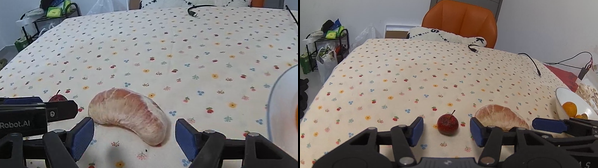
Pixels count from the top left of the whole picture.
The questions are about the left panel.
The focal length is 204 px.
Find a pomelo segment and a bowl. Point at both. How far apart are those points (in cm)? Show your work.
Pomelo segment: pixel (128, 114), depth ~ 18.8 cm
Bowl: pixel (291, 81), depth ~ 15.3 cm
Gap in the image plane ~ 16.0 cm
Depth gap = 18.8 - 15.3 = 3.5 cm
Straight-line distance = sqrt(gap in the image plane**2 + depth gap**2) = sqrt(16.0**2 + 3.5**2) = 16.4 cm
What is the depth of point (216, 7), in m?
0.438
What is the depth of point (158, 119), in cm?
17.8
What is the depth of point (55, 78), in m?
0.291
